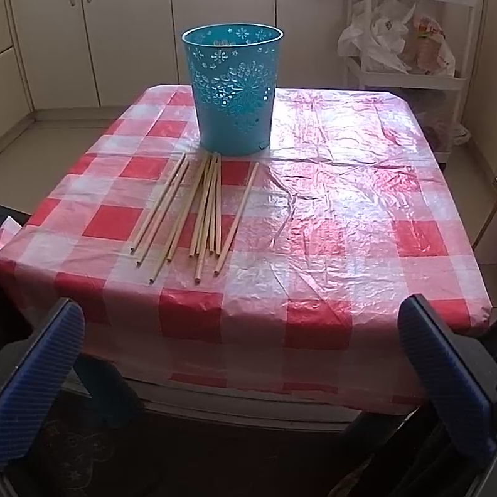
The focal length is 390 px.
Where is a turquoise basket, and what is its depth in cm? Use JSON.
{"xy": [229, 58], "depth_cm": 43.0}
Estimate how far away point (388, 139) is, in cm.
54.5
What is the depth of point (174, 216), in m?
0.42
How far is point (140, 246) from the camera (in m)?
0.38
